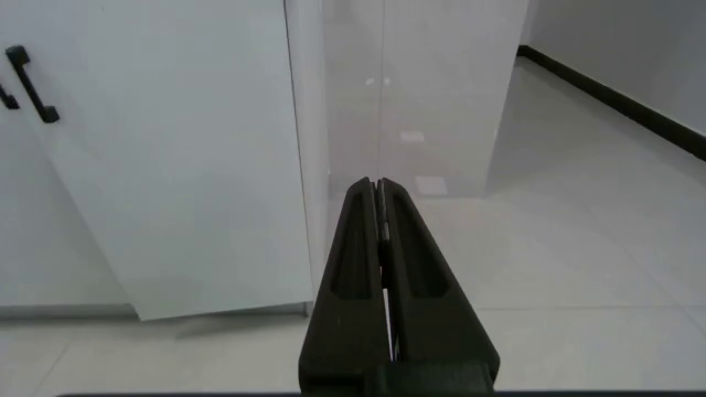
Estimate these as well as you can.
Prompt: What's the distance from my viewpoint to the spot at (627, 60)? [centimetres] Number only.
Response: 178.8

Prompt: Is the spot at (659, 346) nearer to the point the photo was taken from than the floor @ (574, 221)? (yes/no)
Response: Yes.

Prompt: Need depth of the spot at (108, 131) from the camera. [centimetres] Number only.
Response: 57.3

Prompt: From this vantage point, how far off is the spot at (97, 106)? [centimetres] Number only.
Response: 55.0

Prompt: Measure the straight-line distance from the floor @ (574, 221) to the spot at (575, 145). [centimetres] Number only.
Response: 49.7

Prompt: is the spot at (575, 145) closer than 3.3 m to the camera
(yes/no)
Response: Yes.

